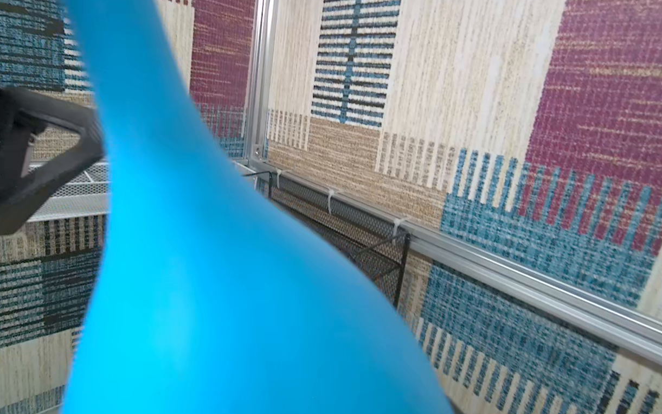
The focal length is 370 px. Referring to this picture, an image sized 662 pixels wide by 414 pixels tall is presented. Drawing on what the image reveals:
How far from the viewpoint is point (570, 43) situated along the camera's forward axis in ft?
1.402

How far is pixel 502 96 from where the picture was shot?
0.477 metres

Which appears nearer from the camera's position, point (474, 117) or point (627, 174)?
point (627, 174)

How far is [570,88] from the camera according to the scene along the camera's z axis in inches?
17.11

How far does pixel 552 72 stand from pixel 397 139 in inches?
7.98

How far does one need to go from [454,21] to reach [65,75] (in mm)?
562

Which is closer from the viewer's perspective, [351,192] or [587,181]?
[587,181]

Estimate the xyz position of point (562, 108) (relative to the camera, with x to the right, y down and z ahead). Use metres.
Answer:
(0.248, -0.102, 0.442)

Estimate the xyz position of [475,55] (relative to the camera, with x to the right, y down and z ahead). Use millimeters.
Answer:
(176, -179, 488)

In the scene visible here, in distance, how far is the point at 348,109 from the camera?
0.630 metres

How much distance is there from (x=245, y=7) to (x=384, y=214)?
1.549 feet

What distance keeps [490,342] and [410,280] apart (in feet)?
0.421

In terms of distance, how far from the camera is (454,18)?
0.497 metres

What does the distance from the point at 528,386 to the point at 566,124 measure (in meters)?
0.306

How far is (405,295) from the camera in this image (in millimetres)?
616

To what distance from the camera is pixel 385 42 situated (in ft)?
1.859

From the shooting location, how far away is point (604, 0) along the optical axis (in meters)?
0.404

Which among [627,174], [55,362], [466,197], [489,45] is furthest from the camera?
[55,362]

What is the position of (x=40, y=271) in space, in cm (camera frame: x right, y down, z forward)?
(-48.8, 10.2, 55.2)

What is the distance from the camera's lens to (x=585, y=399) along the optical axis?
1.568 ft

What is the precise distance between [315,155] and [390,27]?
0.790 ft

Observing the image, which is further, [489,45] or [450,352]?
[450,352]

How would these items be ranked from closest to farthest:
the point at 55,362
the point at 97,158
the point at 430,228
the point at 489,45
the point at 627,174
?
1. the point at 97,158
2. the point at 627,174
3. the point at 489,45
4. the point at 430,228
5. the point at 55,362
